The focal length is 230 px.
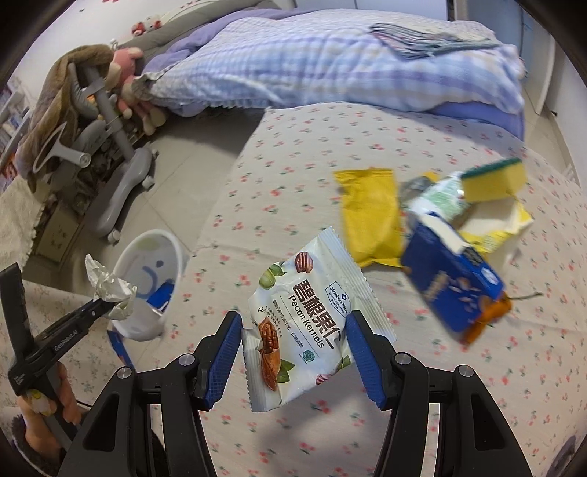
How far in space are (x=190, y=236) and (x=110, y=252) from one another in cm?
54.4

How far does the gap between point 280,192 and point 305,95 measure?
0.307m

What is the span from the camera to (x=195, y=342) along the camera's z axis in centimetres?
22.1

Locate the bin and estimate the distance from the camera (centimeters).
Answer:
(147, 264), 38.0 centimeters

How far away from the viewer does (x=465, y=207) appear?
18.4cm

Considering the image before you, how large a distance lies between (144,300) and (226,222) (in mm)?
271

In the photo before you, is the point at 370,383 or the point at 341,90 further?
the point at 341,90

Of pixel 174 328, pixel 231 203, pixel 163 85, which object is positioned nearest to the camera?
pixel 174 328

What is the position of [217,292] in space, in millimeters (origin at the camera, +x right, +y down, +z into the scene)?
(-87, 38, 240)

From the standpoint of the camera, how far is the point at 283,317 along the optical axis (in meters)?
0.122

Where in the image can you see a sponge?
(492, 179)

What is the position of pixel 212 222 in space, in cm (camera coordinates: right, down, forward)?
(-11.3, -5.0, 29.4)

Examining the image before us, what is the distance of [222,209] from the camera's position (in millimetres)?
299

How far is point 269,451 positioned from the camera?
0.509ft

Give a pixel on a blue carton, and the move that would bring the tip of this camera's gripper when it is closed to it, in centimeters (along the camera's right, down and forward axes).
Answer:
[451,282], offset (12.0, -1.8, 1.5)

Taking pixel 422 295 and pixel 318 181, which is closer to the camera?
pixel 422 295

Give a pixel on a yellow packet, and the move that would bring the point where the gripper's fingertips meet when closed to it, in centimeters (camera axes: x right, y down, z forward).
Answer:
(371, 215), offset (7.5, -7.9, 8.6)

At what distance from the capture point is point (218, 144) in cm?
91.0

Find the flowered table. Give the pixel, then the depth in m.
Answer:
(294, 153), 0.298 m

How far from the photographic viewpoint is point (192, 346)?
0.221m

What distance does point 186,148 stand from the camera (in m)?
0.984

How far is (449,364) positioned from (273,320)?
0.166 metres
